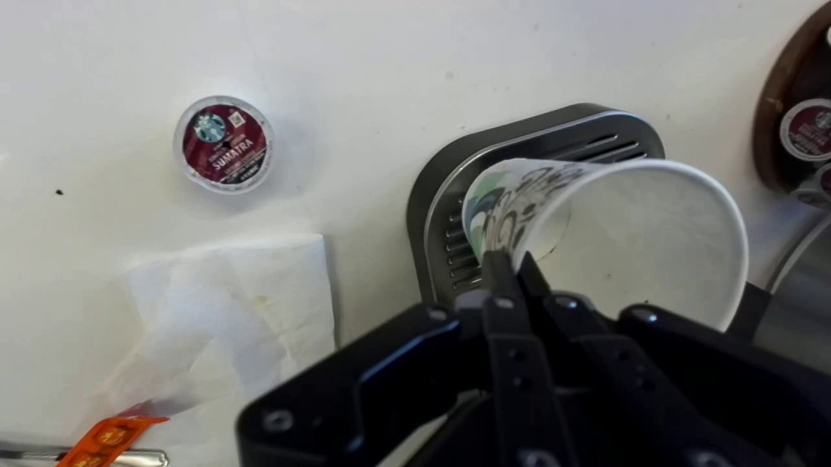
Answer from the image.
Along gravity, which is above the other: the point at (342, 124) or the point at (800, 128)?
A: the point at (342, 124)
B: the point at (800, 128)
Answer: B
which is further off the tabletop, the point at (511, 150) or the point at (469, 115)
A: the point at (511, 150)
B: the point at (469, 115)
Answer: A
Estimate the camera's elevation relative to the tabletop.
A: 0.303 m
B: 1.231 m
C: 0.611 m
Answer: A
